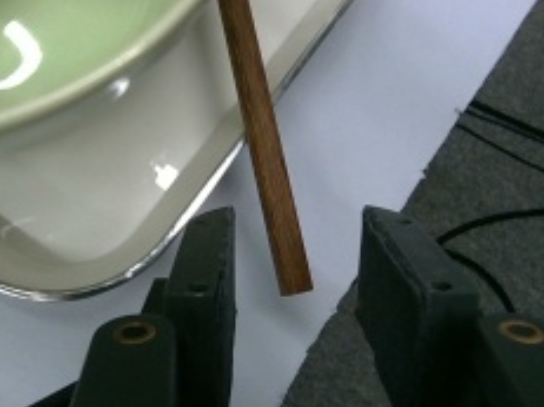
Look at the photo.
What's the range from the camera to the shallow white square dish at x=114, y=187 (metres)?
0.132 m
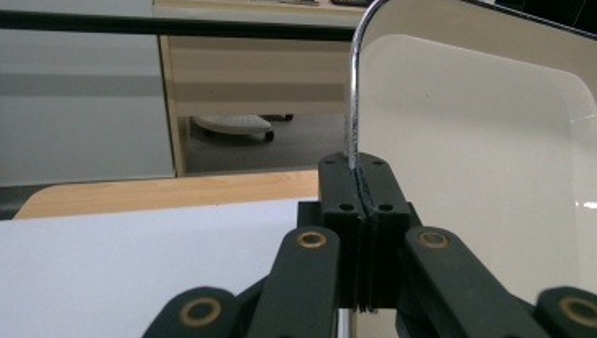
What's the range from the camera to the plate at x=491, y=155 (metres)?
0.183 m
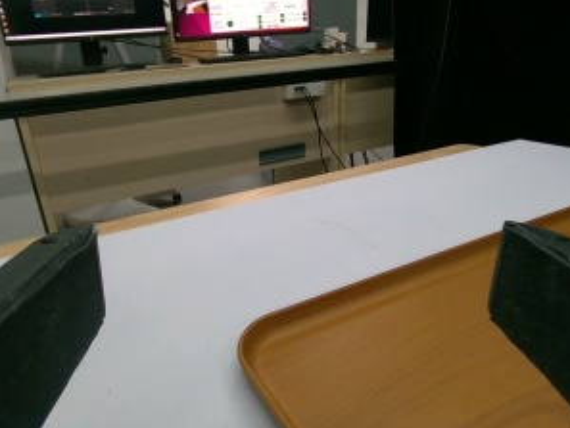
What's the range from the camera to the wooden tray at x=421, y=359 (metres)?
0.233 m
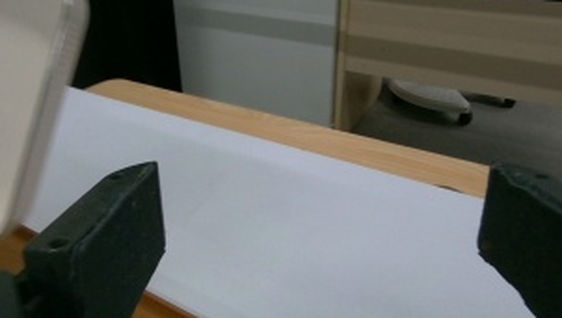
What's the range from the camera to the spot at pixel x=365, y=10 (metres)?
1.319 m
